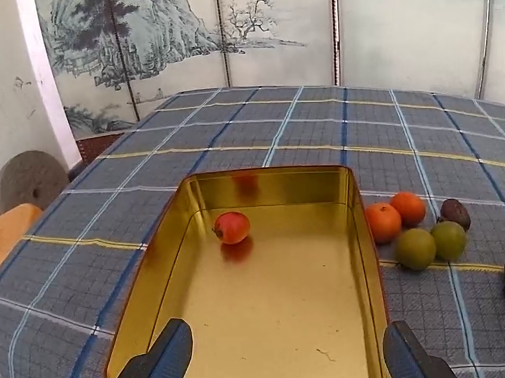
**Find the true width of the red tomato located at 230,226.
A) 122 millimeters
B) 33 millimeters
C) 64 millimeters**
B

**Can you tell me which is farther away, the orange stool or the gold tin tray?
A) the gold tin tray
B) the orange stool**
B

